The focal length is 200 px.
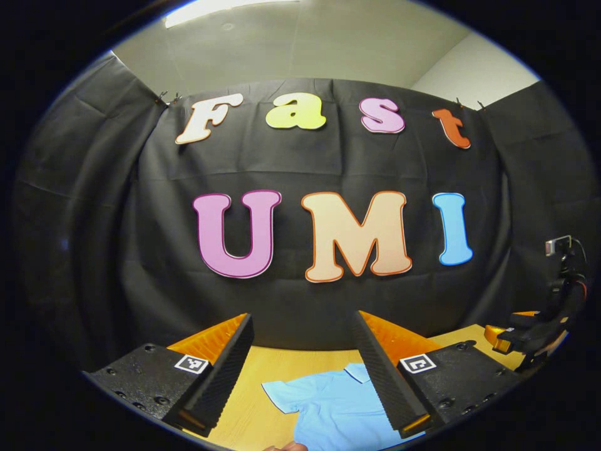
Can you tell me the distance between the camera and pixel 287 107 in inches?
27.73

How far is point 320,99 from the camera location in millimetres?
702

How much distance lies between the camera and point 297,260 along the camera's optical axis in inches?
22.91

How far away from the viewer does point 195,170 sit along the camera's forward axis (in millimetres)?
661

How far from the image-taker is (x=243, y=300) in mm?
580

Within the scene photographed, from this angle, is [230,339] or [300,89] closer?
[230,339]

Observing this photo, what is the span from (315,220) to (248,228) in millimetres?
207

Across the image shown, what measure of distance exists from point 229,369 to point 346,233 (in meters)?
0.531

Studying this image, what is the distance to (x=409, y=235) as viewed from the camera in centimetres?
56.1

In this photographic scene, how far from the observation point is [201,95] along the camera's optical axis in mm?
786

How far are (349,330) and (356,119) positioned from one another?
0.867 meters

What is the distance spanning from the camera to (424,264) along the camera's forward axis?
0.537 m

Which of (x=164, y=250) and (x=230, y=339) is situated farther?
(x=164, y=250)

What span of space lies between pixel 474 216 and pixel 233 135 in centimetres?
97.9

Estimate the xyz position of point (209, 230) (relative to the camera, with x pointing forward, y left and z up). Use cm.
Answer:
(61.5, 30.2, -1.7)

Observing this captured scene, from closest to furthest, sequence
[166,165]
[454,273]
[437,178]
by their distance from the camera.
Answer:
[454,273] → [437,178] → [166,165]

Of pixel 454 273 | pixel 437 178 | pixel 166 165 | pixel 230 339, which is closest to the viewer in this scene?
pixel 230 339

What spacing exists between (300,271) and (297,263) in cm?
3.0

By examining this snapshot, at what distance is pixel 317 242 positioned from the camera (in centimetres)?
57.8

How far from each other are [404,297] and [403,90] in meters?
1.052

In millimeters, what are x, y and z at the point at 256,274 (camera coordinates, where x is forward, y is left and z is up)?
(580, 135, -169)

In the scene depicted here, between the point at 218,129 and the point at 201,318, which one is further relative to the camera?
the point at 218,129

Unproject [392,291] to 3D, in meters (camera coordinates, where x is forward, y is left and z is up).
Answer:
(0.539, -0.284, -0.231)
